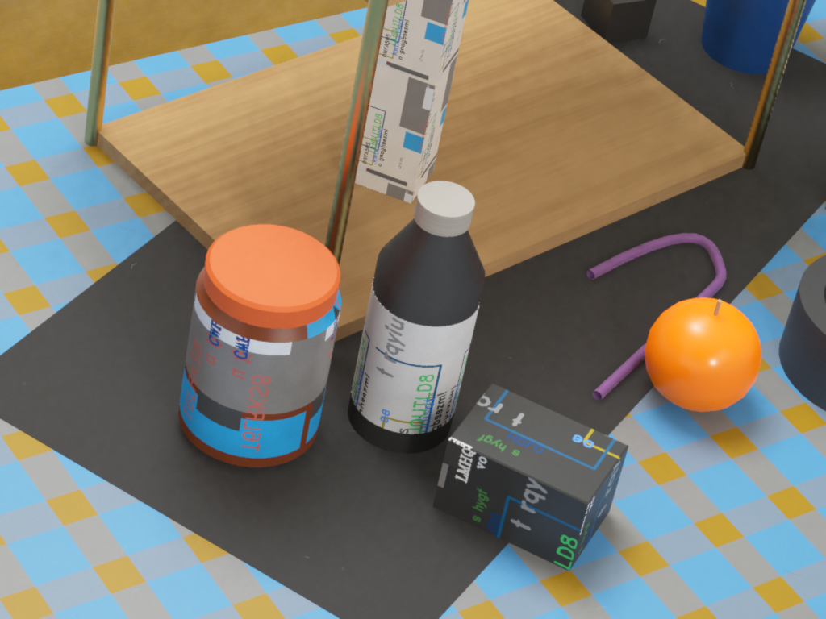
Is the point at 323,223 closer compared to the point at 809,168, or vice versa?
the point at 323,223

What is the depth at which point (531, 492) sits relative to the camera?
1348 millimetres

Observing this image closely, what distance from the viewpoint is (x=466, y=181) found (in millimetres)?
1594

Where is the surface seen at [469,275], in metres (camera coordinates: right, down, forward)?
(0.029, -0.018, 1.352)

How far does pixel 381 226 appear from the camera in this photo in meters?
1.547

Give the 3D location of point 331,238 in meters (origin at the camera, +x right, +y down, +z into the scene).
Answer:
(-0.044, -0.038, 1.411)

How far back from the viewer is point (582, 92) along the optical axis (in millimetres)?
1688

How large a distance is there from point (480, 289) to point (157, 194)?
0.878 ft

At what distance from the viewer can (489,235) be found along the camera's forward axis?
1557mm

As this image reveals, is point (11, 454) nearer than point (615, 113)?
Yes

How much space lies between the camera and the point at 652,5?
174.9 cm

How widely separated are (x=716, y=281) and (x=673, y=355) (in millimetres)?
132

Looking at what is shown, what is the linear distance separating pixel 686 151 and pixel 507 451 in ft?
1.218

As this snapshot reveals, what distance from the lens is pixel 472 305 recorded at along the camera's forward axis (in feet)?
4.469

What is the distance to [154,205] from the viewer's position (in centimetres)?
154.5

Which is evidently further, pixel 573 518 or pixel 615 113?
pixel 615 113

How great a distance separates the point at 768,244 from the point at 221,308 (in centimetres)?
43.1
